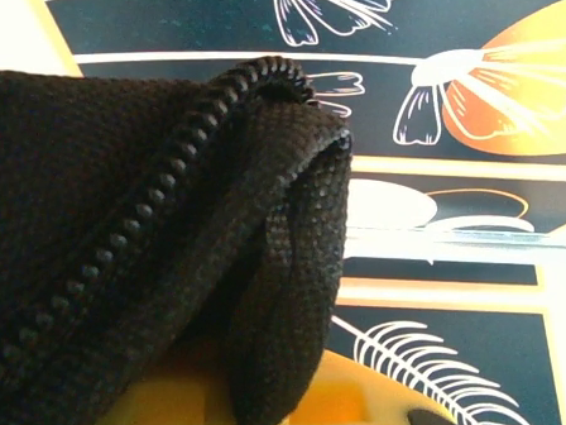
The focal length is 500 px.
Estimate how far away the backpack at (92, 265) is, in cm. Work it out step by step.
Real span ≈ 4.2 cm
Endpoints: (92, 80), (92, 424)
Span in the image = 424 − 80 = 344 px
Depth = focal length × real span / span in the image = 500 × 4.2 / 344 = 6.1 cm
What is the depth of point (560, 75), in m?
0.390
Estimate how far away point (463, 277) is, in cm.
78.7
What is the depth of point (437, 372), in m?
0.737
